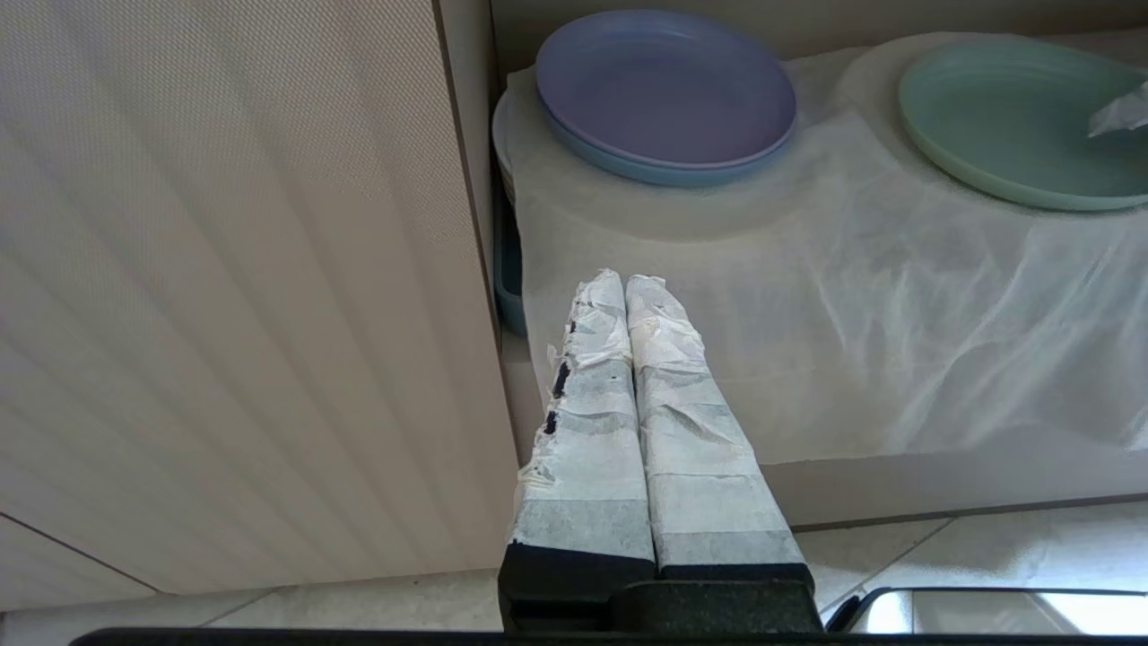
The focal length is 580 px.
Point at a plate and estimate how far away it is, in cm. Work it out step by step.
Pixel: (664, 88)
Opposite edges: (537, 72), (795, 107)
Size in pixels = sqrt((795 - 537)^2 + (107 - 72)^2) = 260 px
Real size: about 19.3 cm
Depth = focal length * real size / size in pixels = 580 * 19.3 / 260 = 43.1 cm
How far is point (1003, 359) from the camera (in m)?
0.41
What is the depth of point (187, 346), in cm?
30.9
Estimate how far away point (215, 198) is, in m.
0.23
